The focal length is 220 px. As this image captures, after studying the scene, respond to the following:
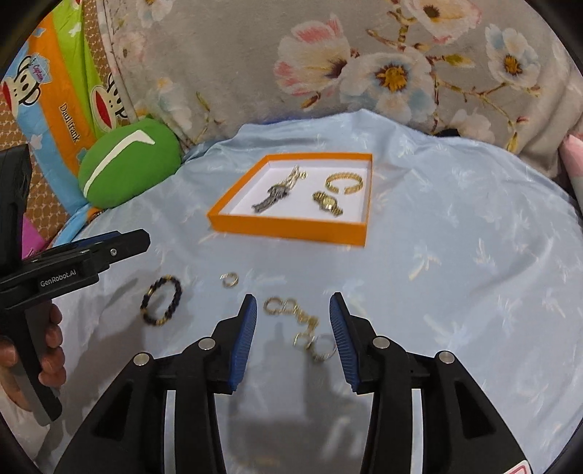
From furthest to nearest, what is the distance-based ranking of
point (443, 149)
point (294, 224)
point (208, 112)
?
point (208, 112), point (443, 149), point (294, 224)

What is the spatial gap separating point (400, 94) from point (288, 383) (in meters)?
0.537

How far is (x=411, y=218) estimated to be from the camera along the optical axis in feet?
0.858

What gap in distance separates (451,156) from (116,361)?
0.589 meters

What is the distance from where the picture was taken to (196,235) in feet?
1.018

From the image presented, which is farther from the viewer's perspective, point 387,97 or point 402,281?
point 387,97

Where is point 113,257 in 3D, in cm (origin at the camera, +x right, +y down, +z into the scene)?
(-13.0, 0.9, 12.5)

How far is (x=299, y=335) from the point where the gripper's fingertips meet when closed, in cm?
6.0

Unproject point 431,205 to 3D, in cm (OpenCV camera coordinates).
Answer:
(19.8, -5.7, 27.6)

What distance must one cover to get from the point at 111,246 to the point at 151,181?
0.512m

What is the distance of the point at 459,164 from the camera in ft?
1.002

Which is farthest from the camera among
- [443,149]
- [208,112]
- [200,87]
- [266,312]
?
[208,112]

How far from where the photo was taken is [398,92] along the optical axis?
1.193ft

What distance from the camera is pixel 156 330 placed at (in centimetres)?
19.2

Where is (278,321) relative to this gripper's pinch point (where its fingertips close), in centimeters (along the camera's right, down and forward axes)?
(-1.3, 3.0, 6.0)

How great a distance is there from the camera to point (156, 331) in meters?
0.191

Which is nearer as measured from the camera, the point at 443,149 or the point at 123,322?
the point at 123,322

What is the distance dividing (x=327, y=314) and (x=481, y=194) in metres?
0.320

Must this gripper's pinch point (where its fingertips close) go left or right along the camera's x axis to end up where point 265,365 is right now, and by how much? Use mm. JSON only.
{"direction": "left", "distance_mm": 23}

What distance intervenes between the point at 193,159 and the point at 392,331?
0.691 meters

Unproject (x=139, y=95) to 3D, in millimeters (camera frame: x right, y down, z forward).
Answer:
(-509, -494, 489)

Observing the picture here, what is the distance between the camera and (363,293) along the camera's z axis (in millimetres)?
197

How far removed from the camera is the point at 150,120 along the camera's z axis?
0.551 meters

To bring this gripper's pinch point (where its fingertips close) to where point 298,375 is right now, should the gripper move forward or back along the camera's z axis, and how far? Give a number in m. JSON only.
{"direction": "forward", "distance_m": 0.020}

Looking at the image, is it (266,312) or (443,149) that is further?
(443,149)

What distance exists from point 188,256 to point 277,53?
0.453 m

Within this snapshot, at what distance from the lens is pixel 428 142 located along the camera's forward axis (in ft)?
1.180
